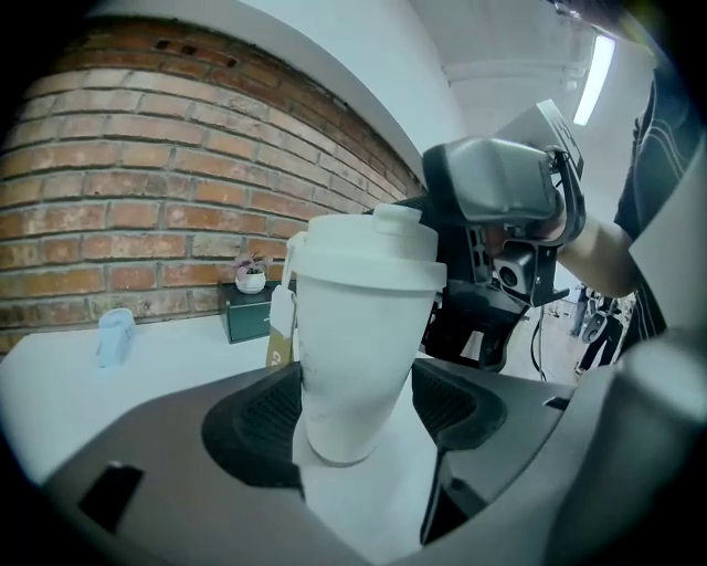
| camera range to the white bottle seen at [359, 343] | 2.5 in |
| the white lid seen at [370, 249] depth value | 2.3 in |
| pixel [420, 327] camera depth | 2.8 in |
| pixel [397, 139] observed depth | 22.0 in |
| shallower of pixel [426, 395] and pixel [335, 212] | pixel [426, 395] |
